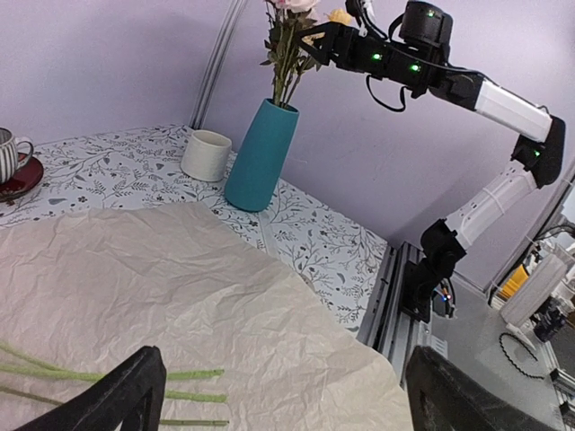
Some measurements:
* **the spot at (65, 131) camera range (inches):** 21.4
* **the spot at (245, 165) distance from viewpoint (inches):** 22.2
* **3D dist the spot at (65, 131) to the spot at (473, 300) (inches):** 41.4
* **d(the spot at (427, 273), the spot at (245, 165)) (inches):** 16.0
* **depth to the spot at (151, 189) (inches):** 21.1
* **the spot at (427, 273) depth estimate (inches):** 21.5
* **sensor-to-spot at (439, 274) distance (inches):** 20.6
